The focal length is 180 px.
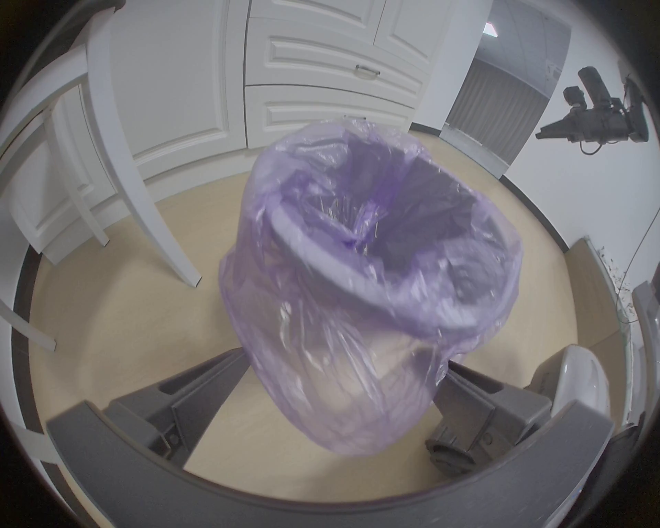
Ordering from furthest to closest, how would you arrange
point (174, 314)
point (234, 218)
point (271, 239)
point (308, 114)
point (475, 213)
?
point (308, 114)
point (234, 218)
point (174, 314)
point (475, 213)
point (271, 239)

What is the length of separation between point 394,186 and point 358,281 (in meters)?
0.184

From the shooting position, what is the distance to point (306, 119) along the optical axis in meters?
0.470

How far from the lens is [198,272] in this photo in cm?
28.6

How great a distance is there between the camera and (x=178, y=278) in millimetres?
285

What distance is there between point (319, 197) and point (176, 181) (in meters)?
0.515

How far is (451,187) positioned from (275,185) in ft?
0.656

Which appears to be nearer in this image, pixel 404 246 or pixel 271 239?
pixel 271 239

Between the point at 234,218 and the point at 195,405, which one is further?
the point at 234,218

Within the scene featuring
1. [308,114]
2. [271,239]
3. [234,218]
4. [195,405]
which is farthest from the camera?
[308,114]

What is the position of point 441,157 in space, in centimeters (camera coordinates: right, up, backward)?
(87.0, 84.0, -111.6)

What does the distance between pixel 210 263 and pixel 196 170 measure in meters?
0.319

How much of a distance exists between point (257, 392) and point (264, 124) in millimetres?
632

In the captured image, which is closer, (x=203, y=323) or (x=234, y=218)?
(x=203, y=323)

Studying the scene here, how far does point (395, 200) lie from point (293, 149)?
0.142 metres

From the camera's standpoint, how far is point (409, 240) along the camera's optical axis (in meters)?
0.211

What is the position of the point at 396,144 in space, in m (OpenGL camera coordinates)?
(0.081, 0.146, -0.184)

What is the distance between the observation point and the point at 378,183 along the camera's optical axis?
0.652 feet

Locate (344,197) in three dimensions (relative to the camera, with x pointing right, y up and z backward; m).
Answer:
(0.016, 0.073, -0.186)

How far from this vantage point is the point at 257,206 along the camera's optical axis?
0.088m

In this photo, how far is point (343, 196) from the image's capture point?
7.30 inches

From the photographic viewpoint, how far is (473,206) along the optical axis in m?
0.157

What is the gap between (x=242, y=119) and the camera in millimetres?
368
